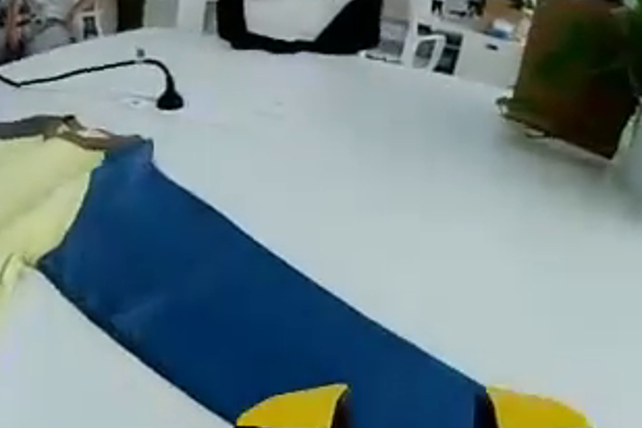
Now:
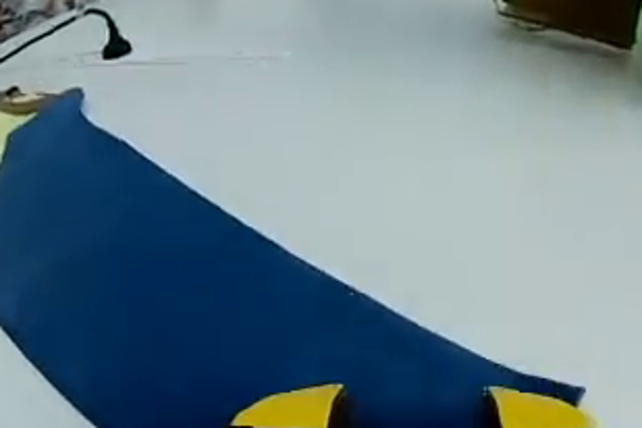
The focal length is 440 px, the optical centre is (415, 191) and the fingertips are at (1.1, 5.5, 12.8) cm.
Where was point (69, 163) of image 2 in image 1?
[147, 211]
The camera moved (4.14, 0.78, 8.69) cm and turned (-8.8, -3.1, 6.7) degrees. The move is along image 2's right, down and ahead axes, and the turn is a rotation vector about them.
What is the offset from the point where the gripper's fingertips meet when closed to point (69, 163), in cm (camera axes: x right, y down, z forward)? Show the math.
Match in image 1: (147, 211)
Lens distortion: too large to triangulate
Depth: about 21.4 cm
Right of the camera: about -21.9 cm
Down from the camera: about -1.8 cm
Offset = (right, down, depth) - fingertips = (-21.9, -1.8, 21.4) - (1.1, 5.5, 12.8) = (-23.0, -7.3, 8.6) cm
Between the fingers? no
